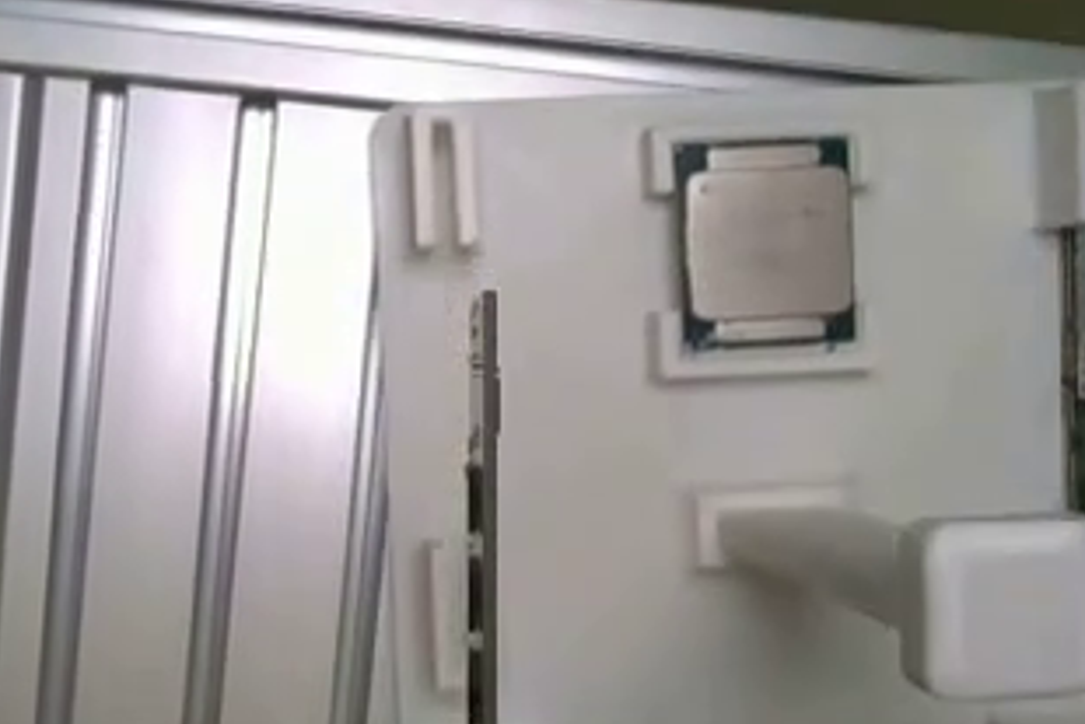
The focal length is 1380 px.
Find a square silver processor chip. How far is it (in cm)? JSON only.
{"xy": [764, 208], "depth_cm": 34.9}
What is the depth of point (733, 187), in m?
0.349
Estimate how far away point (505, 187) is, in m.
0.360
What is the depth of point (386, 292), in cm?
36.2
